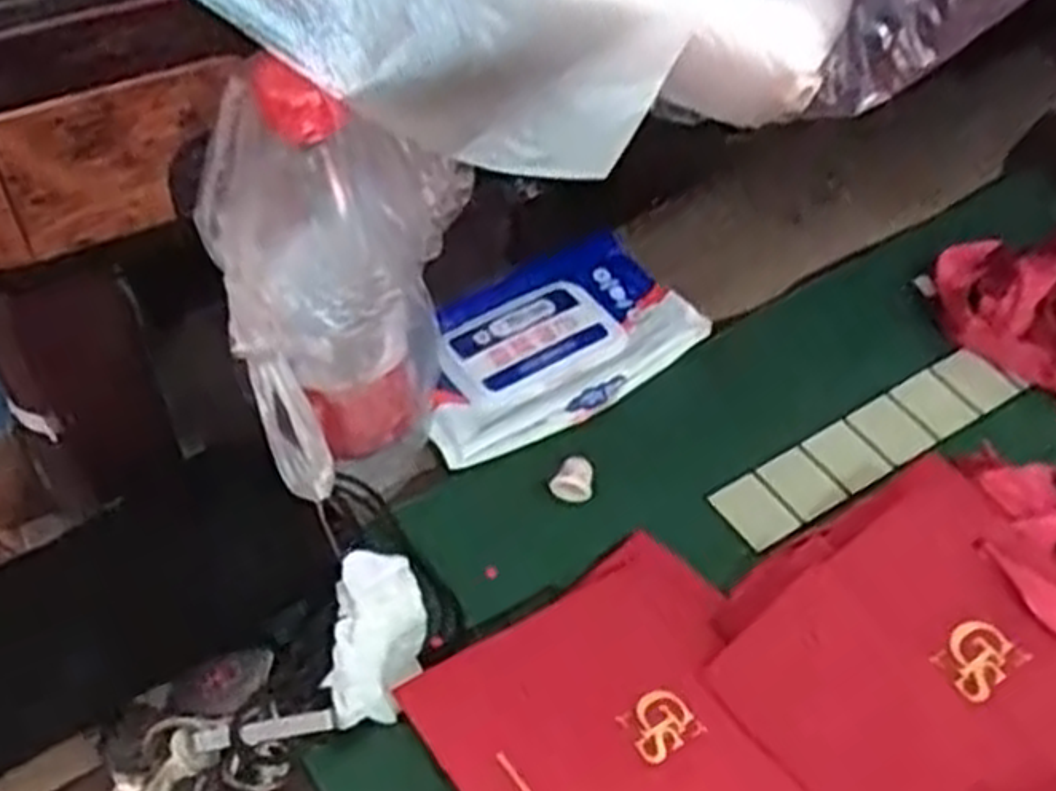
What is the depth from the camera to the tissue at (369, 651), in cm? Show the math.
Edge pixels: (372, 551), (346, 730)
Real size across the line of sight ≈ 7.9 cm
Size in the image = sqrt((372 - 346)^2 + (730 - 551)^2) = 181 px
Focal length ≈ 1140 px
Depth = focal length * real size / size in the image = 1140 * 7.9 / 181 = 49.8 cm
